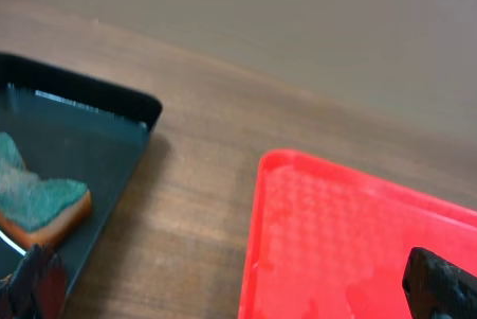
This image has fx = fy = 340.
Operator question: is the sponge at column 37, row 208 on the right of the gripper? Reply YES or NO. NO
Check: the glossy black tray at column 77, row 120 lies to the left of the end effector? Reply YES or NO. YES
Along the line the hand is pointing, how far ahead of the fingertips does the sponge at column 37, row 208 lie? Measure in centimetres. 11.1 centimetres ahead.
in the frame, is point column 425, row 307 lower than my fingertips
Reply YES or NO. YES.
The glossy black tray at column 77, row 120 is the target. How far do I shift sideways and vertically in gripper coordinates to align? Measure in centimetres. You'd move 15.9 centimetres to the left and 5.7 centimetres down.
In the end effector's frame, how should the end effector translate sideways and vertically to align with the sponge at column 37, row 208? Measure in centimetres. To center the sponge at column 37, row 208 on the tool axis, the gripper moves 12.8 centimetres to the left and 6.2 centimetres down.
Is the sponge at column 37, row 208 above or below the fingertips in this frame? In the frame, the sponge at column 37, row 208 is above the fingertips.
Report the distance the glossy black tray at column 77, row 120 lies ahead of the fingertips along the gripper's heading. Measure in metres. Still 0.252 metres.
